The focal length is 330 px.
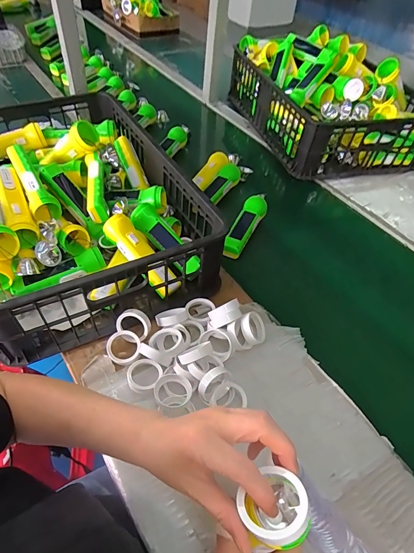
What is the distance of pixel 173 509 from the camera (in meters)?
0.35

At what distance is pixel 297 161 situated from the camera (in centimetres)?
83.2

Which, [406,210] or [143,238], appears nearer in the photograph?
[143,238]

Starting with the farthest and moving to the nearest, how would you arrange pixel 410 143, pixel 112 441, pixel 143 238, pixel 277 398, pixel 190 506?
pixel 410 143 > pixel 143 238 > pixel 277 398 > pixel 190 506 > pixel 112 441

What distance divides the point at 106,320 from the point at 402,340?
0.66 metres

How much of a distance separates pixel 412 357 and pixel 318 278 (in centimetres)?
27.3

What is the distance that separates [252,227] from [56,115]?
46.6 centimetres

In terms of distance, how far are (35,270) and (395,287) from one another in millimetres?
760

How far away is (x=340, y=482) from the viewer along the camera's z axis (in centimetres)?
38.8

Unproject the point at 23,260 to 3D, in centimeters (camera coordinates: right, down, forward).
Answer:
(-28.3, -1.9, 49.9)

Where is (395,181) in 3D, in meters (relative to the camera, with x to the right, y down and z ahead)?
(0.442, -0.209, 0.864)

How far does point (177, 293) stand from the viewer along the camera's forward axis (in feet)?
1.90

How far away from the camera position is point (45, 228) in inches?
21.15

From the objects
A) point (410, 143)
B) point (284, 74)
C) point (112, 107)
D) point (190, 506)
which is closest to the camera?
point (190, 506)

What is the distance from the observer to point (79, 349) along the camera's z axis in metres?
0.48

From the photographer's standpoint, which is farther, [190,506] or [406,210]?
[406,210]

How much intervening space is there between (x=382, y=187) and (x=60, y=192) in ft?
2.32

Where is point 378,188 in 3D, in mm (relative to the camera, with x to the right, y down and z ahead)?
(395, -190, 845)

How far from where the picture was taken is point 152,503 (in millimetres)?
350

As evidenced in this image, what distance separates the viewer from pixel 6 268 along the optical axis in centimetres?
48.2

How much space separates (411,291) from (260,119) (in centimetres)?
56.7

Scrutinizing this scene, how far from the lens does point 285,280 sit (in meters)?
0.81

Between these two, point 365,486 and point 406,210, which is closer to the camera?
point 365,486
